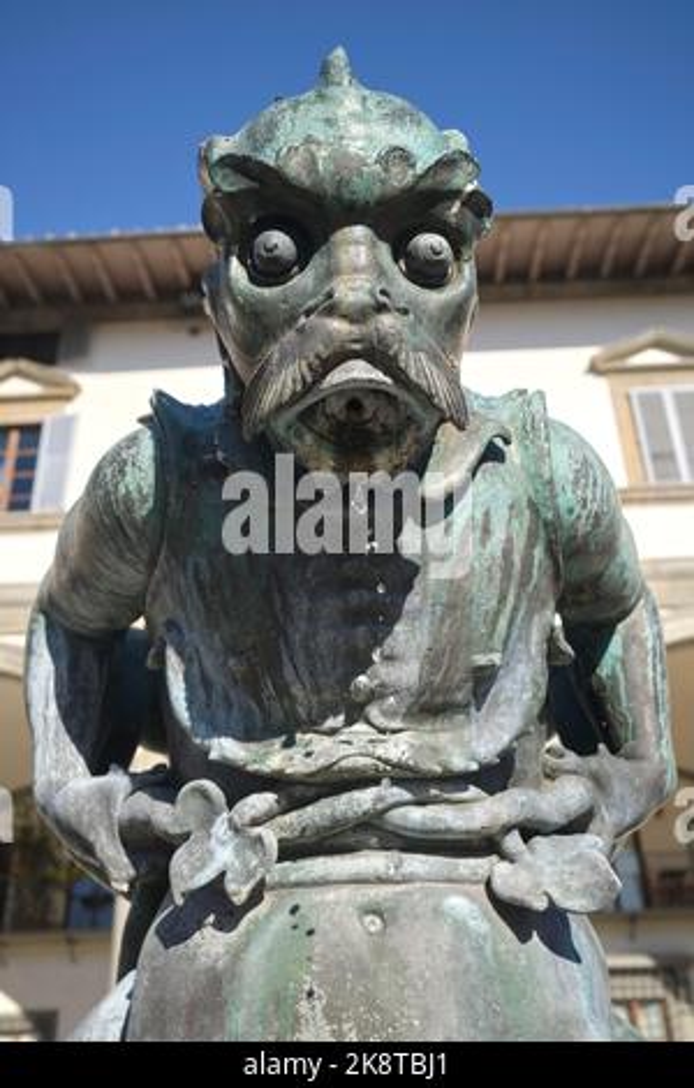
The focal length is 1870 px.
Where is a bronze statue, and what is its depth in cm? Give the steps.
Location: (368, 663)
Opposite edges: (334, 59), (362, 1038)
Apparent span = √((362 − 334)² + (1038 − 59)²) = 979 px
Real span ≈ 98.0 cm
Depth = focal length × real span / apparent span = 1870 × 98.0 / 979 = 187.2 cm
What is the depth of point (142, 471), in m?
1.994
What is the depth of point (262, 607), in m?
1.916
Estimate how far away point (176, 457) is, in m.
1.992
